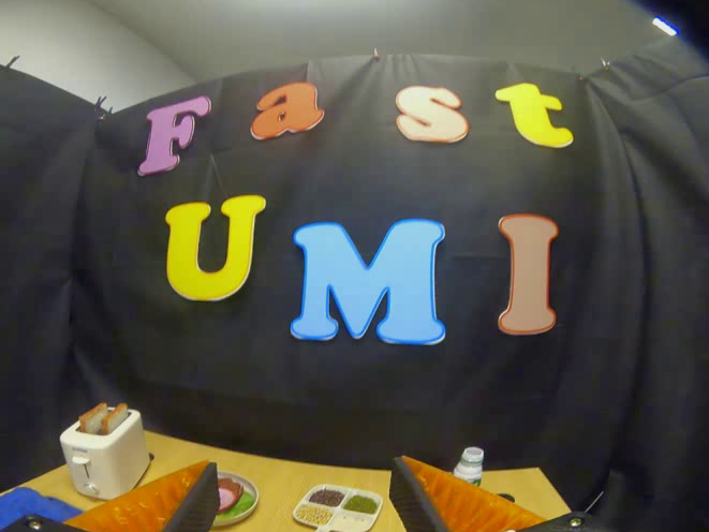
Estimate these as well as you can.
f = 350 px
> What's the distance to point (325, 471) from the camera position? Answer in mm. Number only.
681
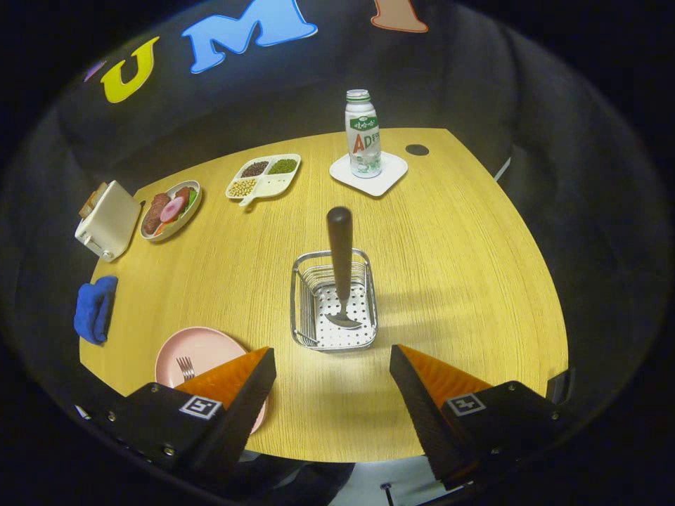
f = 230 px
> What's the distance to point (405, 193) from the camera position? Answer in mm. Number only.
385
